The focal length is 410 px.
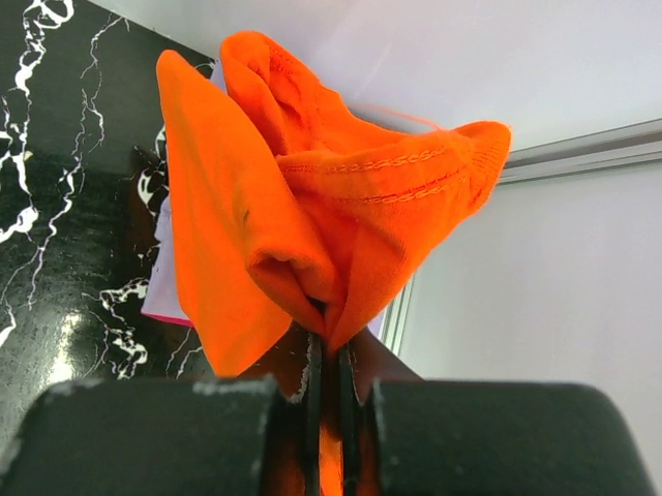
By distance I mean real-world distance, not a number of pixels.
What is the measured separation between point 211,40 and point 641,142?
0.374 metres

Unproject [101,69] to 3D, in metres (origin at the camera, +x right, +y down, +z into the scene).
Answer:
(-0.194, -0.152, 0.333)

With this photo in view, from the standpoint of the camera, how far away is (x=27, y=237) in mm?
310

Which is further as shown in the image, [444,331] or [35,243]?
[444,331]

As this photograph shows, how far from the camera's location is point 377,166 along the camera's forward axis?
98mm

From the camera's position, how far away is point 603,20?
0.784ft

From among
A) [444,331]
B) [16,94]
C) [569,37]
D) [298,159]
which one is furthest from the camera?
[444,331]

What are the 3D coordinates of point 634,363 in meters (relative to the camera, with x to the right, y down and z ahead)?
(0.234, 0.087, 0.313)

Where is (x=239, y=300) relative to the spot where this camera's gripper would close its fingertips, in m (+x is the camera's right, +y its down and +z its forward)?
(-0.038, 0.001, 0.020)

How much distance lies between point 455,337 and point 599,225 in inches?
7.50

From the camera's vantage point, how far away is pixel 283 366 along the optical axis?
8.4 cm

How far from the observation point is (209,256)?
178 millimetres

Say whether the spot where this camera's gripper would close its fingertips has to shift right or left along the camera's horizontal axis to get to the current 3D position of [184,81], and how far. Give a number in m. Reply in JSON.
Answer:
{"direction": "left", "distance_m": 0.059}

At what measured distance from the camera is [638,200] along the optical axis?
1.104ft

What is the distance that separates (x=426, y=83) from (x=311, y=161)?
0.274 metres

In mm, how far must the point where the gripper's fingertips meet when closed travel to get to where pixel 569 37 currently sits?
246

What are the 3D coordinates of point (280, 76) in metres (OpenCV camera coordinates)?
(-0.023, -0.073, 0.167)

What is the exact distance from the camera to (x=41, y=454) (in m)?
0.030

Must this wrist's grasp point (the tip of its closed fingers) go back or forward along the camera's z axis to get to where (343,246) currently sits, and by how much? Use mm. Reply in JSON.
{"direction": "back", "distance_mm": 39}

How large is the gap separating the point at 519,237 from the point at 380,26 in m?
0.259

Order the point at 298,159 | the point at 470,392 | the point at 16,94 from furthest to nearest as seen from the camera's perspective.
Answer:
the point at 16,94
the point at 298,159
the point at 470,392

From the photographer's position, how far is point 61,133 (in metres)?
0.320

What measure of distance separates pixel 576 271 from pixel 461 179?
33.0 centimetres

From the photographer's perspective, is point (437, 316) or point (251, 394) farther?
point (437, 316)

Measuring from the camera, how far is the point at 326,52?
332 mm

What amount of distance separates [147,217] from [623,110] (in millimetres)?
404

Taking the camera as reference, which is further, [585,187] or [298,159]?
[585,187]
